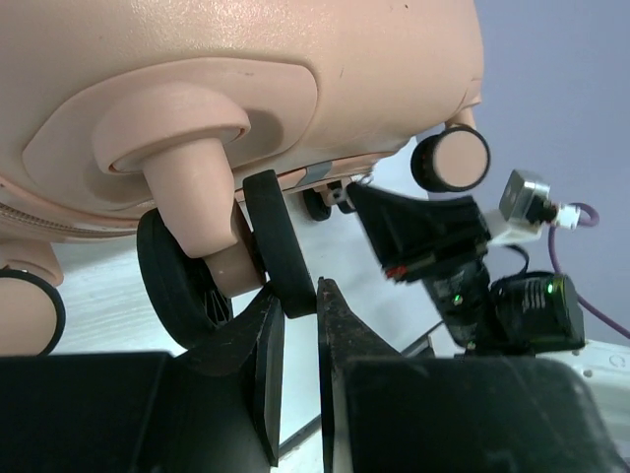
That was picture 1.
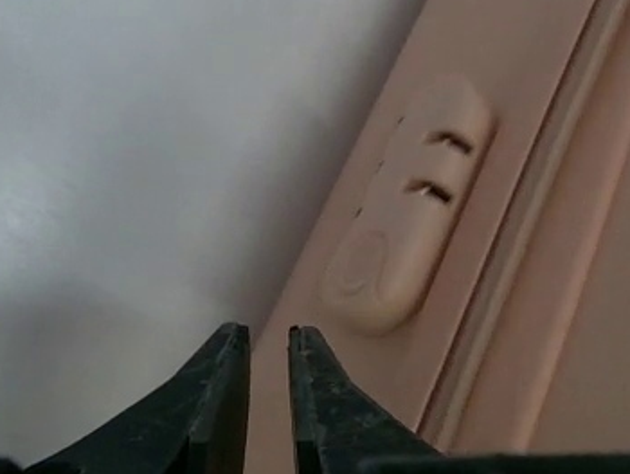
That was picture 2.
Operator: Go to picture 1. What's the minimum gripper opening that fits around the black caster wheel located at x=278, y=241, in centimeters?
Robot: about 1.3cm
